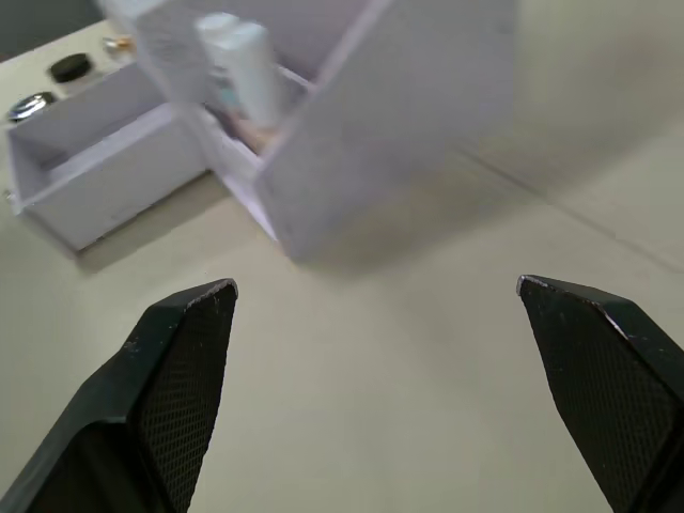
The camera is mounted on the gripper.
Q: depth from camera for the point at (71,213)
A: About 29.9 cm
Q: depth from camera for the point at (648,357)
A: About 6.1 cm
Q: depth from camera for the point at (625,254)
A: About 21.6 cm
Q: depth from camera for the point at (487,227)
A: About 24.8 cm
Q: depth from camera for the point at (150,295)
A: About 27.2 cm
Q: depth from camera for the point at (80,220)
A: About 30.6 cm
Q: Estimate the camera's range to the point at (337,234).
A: About 26.9 cm
